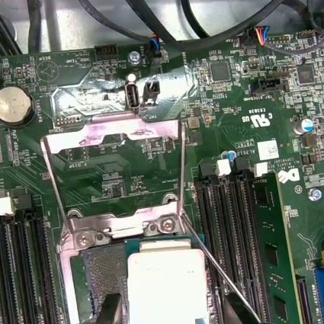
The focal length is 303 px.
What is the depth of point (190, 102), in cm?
18.4
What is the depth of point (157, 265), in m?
0.17
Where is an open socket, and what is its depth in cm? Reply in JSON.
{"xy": [103, 275], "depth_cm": 16.7}
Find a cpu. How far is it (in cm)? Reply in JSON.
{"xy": [167, 287], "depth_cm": 16.6}
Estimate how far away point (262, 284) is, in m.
0.18
